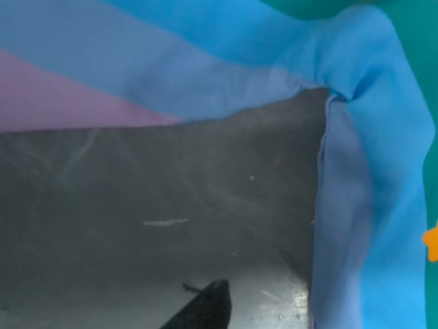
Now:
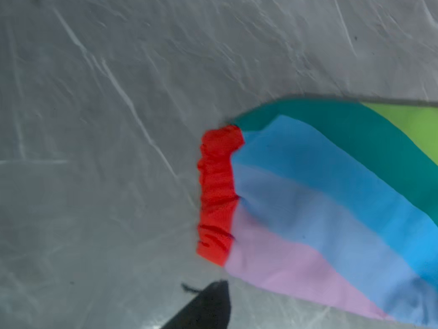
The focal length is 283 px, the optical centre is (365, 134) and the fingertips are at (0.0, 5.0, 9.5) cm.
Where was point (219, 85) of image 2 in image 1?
out of view
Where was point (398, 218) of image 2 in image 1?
out of view
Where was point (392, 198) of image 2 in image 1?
out of view
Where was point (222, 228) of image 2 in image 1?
out of view
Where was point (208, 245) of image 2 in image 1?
out of view
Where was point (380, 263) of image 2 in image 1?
[142, 48]
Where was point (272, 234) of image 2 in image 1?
out of view
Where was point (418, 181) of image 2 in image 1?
out of view
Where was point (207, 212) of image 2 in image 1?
out of view
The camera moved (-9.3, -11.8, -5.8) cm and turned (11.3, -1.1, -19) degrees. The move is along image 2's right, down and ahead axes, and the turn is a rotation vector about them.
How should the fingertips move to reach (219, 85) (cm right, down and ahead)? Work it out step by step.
Match in image 1: out of view, so can't triangulate
Depth ≈ 19.1 cm
Right of the camera ≈ -9.9 cm
Down from the camera ≈ -3.1 cm
From the fingertips = (right, down, depth) − fingertips = (-9.9, -3.1, 19.1) − (0.0, 5.0, 9.5) = (-9.9, -8.1, 9.6) cm
Between the fingers? no
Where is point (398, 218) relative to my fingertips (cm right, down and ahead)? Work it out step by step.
Match in image 1: out of view, so can't triangulate
Depth ≈ 19.0 cm
Right of the camera ≈ 2.2 cm
Down from the camera ≈ 5.3 cm
From the fingertips = (right, down, depth) − fingertips = (2.2, 5.3, 19.0) − (0.0, 5.0, 9.5) = (2.2, 0.3, 9.5) cm
Between the fingers? no
